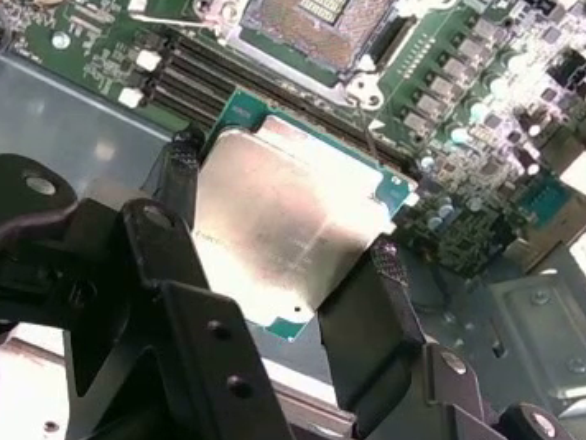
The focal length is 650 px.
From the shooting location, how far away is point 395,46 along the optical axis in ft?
1.032

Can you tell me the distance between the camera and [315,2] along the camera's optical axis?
301 mm

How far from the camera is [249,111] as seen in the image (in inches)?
5.54

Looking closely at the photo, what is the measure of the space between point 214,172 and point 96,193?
2.8 cm

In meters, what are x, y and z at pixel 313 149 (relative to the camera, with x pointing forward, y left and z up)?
(0.142, -0.004, 0.015)

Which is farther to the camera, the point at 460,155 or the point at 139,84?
the point at 460,155

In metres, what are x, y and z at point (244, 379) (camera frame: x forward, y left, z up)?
(0.080, 0.006, -0.020)

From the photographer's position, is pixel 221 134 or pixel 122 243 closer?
pixel 122 243

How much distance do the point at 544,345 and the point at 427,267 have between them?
8.7cm

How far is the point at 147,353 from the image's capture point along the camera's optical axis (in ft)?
0.285

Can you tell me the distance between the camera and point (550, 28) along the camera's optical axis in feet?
1.037

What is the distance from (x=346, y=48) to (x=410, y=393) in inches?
8.83

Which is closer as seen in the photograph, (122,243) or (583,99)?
(122,243)

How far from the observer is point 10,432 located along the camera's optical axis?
1.307 ft

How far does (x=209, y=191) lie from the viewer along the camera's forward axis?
141 mm

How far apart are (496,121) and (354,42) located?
3.33 inches

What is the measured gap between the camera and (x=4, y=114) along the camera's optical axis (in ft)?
0.873

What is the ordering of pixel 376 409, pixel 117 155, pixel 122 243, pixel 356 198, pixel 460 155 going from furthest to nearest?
pixel 460 155, pixel 117 155, pixel 356 198, pixel 376 409, pixel 122 243

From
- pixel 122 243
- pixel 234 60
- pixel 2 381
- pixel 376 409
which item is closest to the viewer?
pixel 122 243

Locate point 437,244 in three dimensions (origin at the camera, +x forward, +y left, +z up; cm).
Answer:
(37.8, -8.0, -1.4)

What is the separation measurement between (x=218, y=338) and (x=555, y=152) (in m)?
0.294

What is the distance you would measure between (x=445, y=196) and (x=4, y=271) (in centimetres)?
29.3

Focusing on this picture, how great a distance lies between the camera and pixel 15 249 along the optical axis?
0.098 metres
